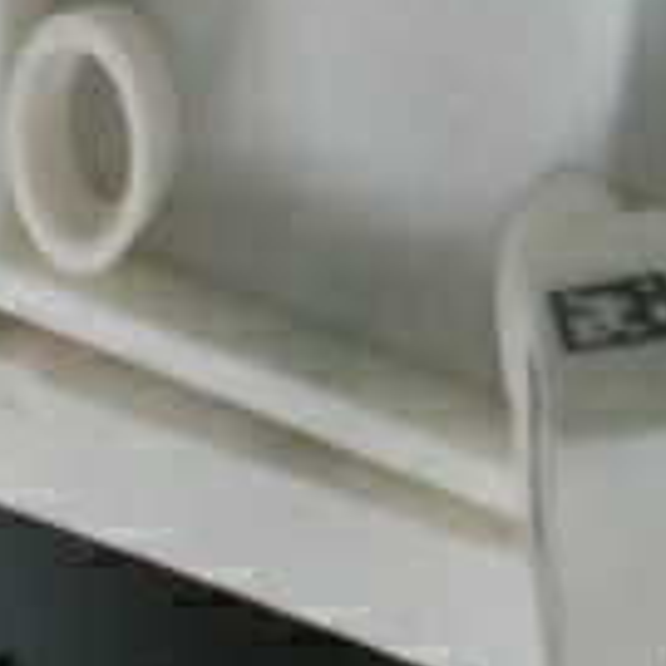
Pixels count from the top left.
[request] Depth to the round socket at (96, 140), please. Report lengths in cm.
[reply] Roughly 19.1 centimetres from the viewpoint.
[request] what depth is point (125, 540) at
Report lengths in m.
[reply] I'd say 0.183 metres.
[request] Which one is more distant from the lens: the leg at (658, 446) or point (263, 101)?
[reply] It's point (263, 101).
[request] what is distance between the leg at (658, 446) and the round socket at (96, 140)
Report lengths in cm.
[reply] 13.8 centimetres or so.
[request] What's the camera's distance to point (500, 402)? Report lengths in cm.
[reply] I'd say 19.3 centimetres.
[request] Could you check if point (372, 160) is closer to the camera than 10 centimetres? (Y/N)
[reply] N
